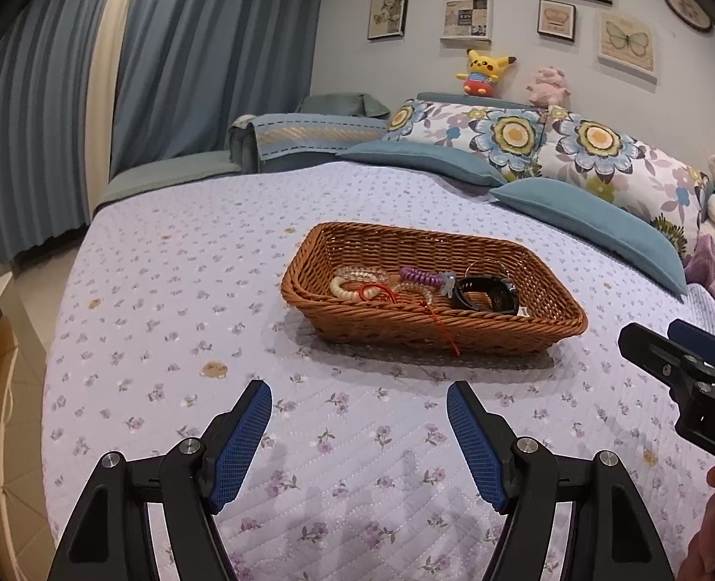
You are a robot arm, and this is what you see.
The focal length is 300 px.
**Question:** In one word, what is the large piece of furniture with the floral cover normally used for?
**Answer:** Sleeping

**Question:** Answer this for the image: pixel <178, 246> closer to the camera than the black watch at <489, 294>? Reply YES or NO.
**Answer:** NO

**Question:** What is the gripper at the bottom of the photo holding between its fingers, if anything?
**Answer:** Nothing

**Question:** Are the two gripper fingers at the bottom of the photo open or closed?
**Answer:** Open, spread apart

